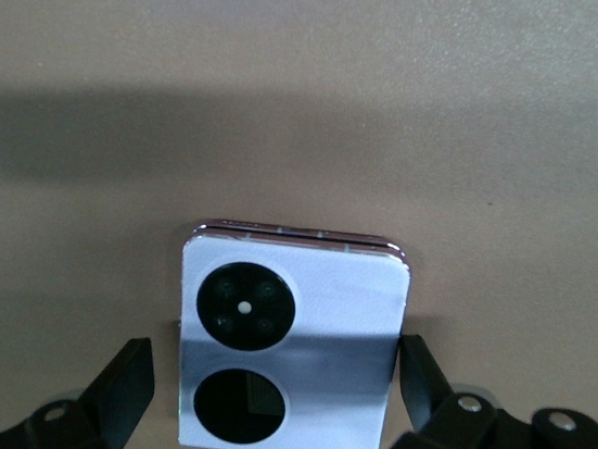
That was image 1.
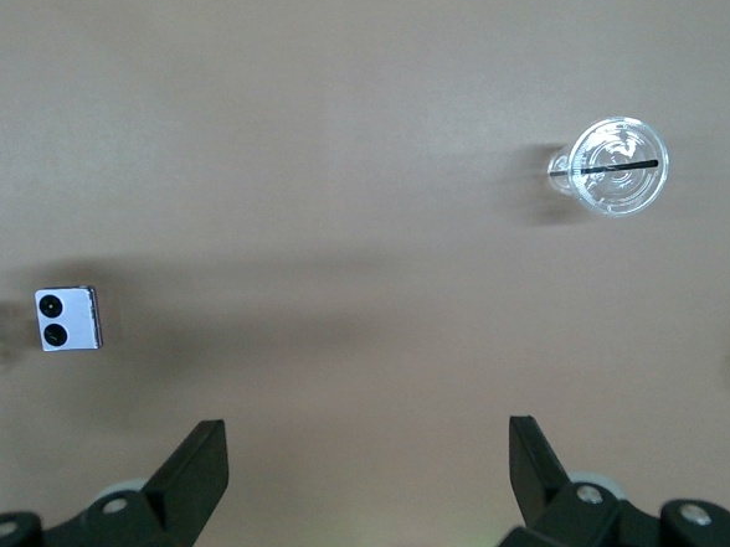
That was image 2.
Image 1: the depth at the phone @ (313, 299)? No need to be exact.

13 cm.

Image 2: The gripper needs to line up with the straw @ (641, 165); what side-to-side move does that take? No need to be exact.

24 cm right.

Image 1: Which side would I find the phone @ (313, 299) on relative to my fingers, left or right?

Right.

